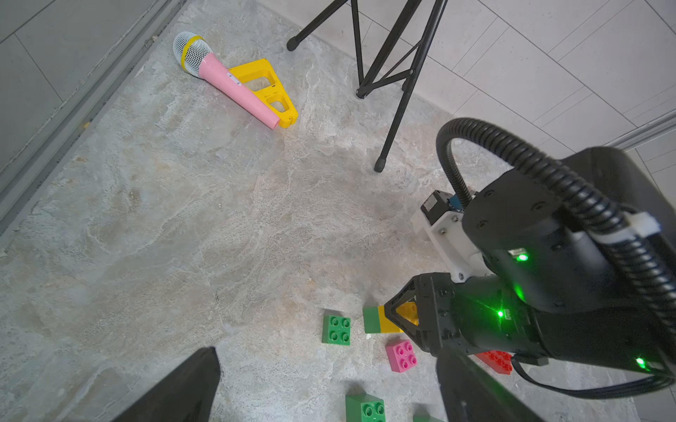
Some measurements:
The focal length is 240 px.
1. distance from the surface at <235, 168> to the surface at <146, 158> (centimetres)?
10.4
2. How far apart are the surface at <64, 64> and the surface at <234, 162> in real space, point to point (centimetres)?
24.4
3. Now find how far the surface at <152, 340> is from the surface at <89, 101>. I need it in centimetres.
29.9
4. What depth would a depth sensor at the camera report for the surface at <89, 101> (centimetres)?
30.6
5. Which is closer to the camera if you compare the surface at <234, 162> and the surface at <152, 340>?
surface at <152, 340>
